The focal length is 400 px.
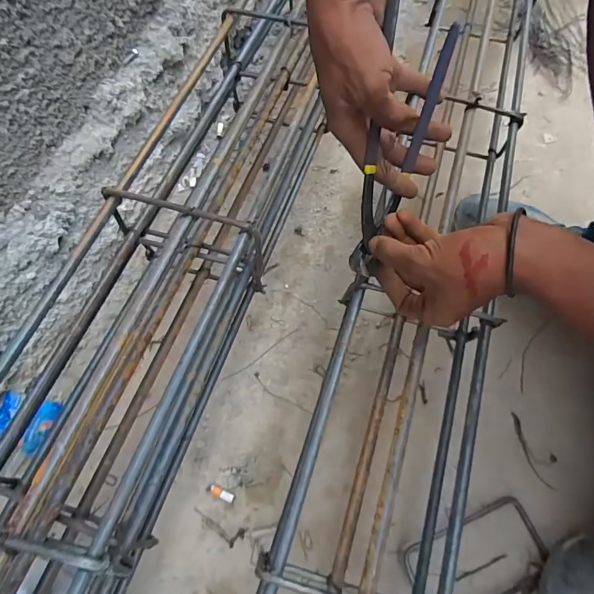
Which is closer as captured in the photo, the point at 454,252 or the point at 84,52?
the point at 454,252

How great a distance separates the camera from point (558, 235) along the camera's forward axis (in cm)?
25.7

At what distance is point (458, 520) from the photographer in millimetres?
301

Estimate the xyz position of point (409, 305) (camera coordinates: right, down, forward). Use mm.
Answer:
(95, 7, 335)

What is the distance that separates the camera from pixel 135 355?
332mm

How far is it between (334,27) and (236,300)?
0.221 m

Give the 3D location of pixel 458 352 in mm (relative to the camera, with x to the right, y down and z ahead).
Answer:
(168, 57, 411)

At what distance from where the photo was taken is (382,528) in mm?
295

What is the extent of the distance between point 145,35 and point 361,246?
39.8 cm

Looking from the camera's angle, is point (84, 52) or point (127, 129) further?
point (127, 129)

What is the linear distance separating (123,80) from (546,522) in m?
0.680

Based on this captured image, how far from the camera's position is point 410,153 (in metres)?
0.355

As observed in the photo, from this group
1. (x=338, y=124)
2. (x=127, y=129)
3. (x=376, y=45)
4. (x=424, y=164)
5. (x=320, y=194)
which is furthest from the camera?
(x=320, y=194)

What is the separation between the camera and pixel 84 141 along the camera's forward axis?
0.441m

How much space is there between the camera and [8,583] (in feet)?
0.869

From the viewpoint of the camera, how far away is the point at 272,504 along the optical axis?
430 mm

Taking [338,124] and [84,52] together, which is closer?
[338,124]

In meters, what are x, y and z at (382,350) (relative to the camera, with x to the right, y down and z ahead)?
(0.108, 0.068, 0.502)

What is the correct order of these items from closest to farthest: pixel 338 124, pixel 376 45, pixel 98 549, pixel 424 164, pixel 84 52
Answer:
pixel 98 549 → pixel 376 45 → pixel 338 124 → pixel 424 164 → pixel 84 52

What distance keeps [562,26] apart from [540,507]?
0.874 meters

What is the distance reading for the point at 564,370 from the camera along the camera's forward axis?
481 millimetres

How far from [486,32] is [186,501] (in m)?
0.769

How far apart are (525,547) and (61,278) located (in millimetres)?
511
